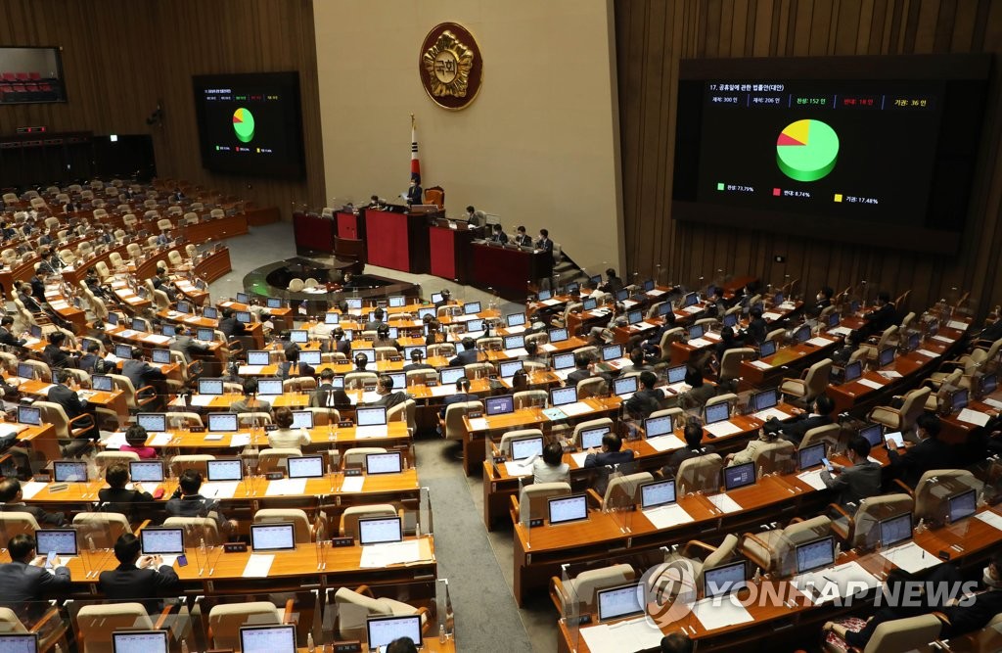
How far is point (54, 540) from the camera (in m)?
6.098
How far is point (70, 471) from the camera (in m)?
7.383
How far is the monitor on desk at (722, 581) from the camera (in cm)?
537.9
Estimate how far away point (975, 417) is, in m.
8.391
